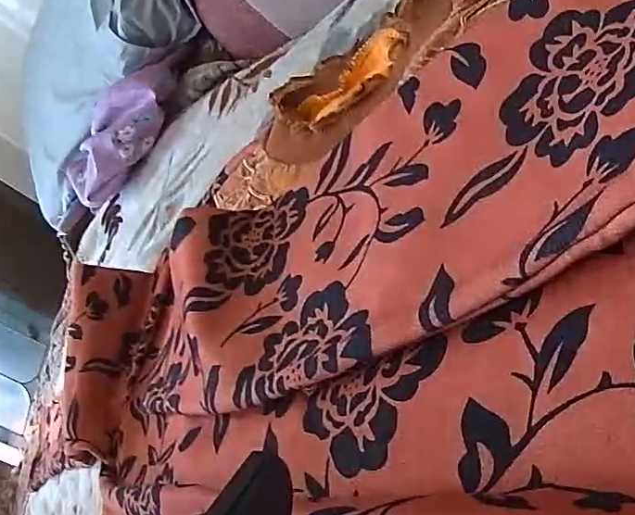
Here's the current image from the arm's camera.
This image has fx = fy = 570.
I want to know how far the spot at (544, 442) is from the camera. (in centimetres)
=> 13.2 cm
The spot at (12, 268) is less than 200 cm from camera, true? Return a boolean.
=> true
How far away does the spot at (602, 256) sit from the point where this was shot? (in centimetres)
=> 14.2 cm
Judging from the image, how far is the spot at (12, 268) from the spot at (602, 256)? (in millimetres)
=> 1371 mm
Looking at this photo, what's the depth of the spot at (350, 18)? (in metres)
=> 0.439 m
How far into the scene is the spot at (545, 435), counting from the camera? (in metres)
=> 0.133 m
